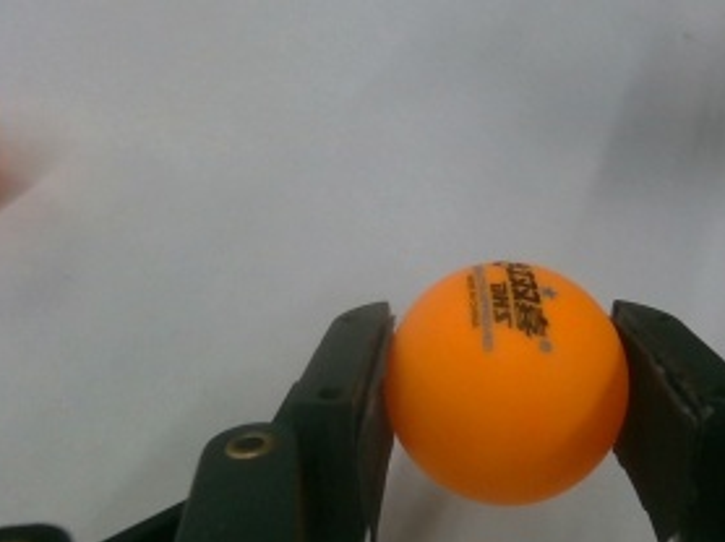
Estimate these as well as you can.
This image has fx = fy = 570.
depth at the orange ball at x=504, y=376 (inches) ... 2.7
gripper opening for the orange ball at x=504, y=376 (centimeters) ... 3.3
